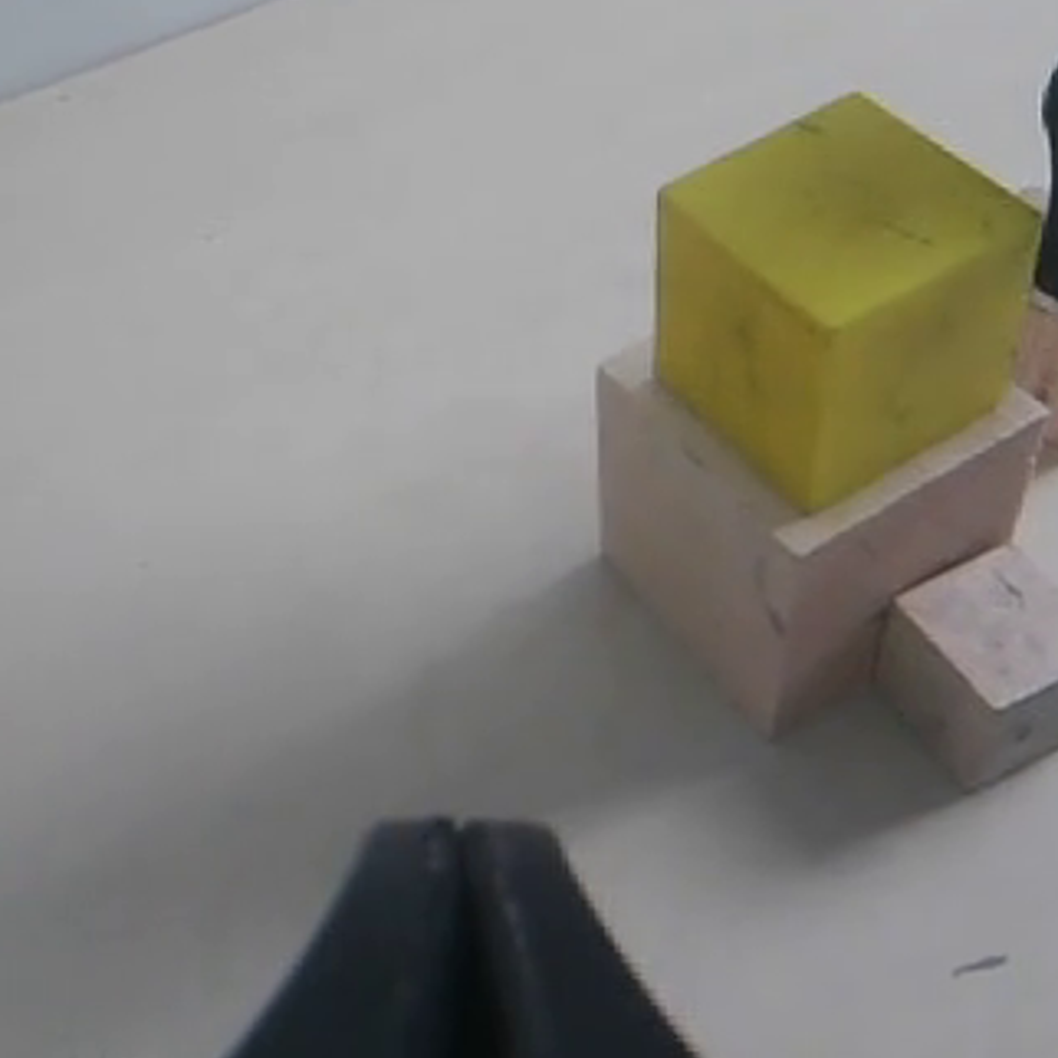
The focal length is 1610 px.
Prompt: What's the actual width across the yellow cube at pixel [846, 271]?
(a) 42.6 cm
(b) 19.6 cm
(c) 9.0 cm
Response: (c) 9.0 cm

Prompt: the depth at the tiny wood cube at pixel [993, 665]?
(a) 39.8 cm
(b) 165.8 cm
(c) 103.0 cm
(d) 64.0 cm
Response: (a) 39.8 cm

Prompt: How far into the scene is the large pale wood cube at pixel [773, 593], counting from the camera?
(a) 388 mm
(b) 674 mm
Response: (a) 388 mm

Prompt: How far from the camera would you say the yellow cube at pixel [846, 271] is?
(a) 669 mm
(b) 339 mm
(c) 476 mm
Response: (b) 339 mm

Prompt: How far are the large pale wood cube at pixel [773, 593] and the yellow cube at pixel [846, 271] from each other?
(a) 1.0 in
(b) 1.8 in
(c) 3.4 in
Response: (c) 3.4 in

